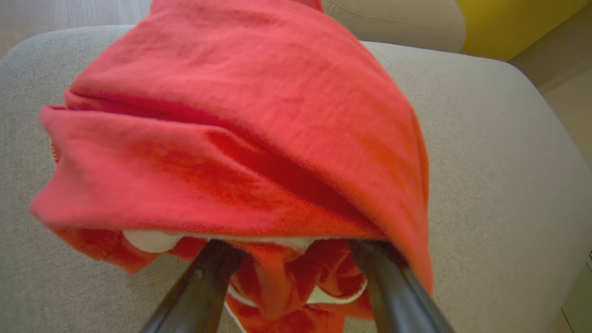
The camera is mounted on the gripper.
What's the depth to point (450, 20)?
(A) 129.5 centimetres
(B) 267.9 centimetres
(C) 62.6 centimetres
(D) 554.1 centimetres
(C) 62.6 centimetres

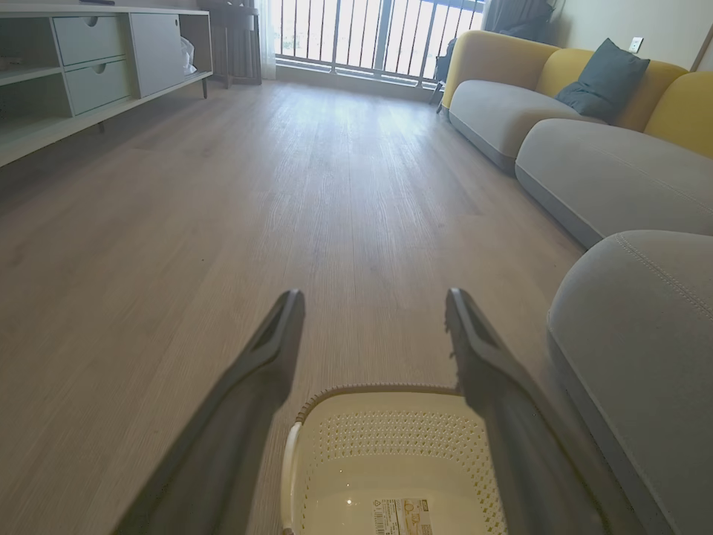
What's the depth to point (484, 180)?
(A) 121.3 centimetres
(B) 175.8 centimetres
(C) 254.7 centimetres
(B) 175.8 centimetres

